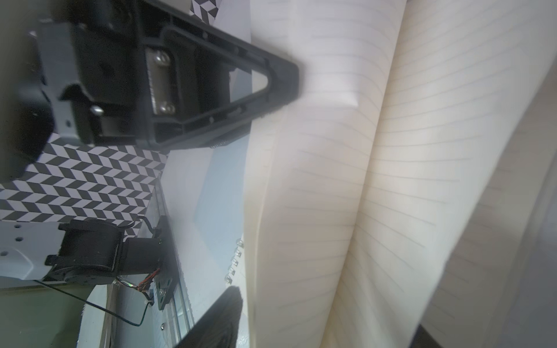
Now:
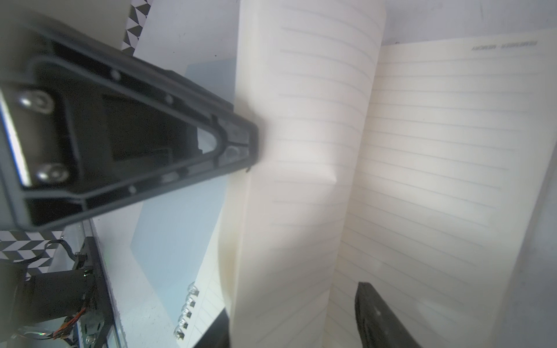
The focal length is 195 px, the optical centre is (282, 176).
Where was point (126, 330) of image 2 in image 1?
[187, 285]
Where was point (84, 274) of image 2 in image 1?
[159, 242]
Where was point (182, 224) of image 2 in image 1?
[232, 193]
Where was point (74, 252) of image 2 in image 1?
[152, 227]
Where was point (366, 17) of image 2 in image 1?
out of view
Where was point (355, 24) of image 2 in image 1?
out of view
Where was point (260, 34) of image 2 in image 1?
out of view
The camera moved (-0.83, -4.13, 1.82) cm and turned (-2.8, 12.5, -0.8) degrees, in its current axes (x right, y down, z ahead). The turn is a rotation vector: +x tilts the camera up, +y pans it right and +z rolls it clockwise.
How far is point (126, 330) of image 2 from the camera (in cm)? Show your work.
In image 1: (187, 285)
Lens distortion: small, but non-square pixels can throw off triangulation
Depth by eye ~ 23.5 cm
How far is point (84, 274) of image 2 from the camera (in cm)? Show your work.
In image 1: (159, 242)
Lens distortion: small, but non-square pixels can throw off triangulation
Depth by eye ~ 28.9 cm
